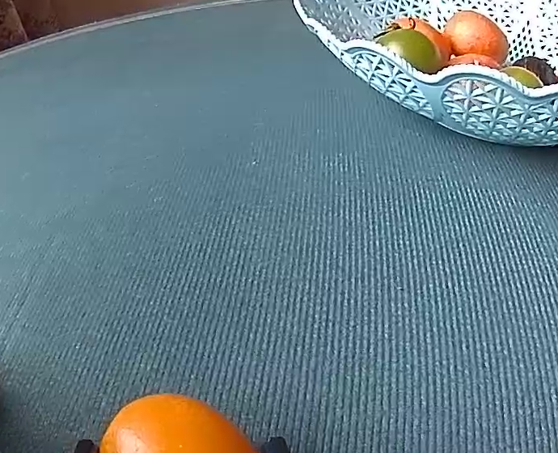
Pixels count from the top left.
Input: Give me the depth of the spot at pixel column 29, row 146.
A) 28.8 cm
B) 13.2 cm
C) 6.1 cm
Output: A) 28.8 cm
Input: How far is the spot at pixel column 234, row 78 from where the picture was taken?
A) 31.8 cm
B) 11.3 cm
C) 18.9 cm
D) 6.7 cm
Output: A) 31.8 cm
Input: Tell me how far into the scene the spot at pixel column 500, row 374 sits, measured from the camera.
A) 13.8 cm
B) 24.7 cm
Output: A) 13.8 cm
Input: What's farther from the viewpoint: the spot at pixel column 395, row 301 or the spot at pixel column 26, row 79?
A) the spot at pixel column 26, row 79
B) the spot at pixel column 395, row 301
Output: A) the spot at pixel column 26, row 79
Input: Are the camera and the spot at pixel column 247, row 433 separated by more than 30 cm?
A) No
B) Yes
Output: A) No
